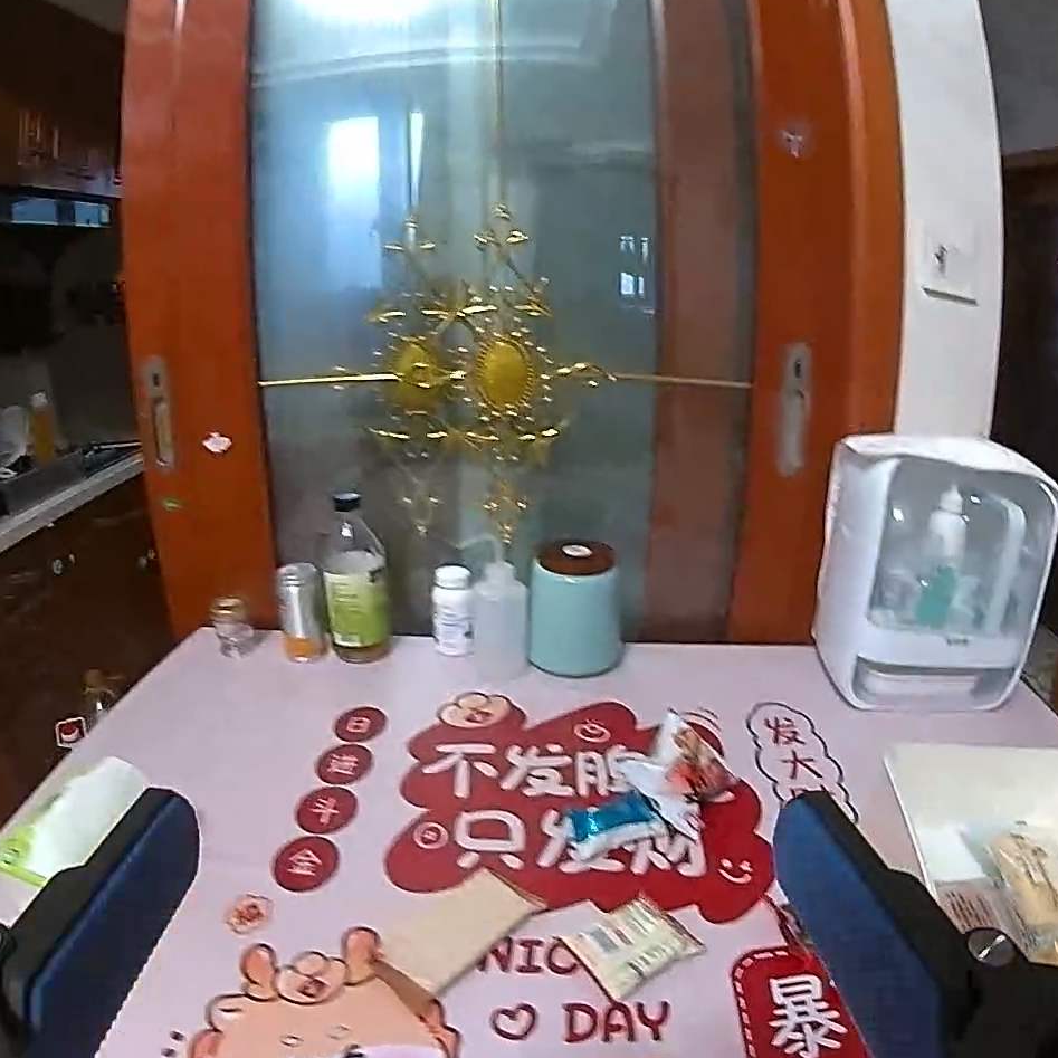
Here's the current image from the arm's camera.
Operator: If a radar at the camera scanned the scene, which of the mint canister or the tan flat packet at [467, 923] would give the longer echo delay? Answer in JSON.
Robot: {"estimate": "the mint canister"}
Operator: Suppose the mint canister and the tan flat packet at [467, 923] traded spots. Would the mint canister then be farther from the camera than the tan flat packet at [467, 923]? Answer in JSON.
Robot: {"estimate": "no"}
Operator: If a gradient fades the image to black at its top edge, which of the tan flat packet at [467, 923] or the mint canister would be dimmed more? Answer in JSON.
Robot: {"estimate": "the mint canister"}
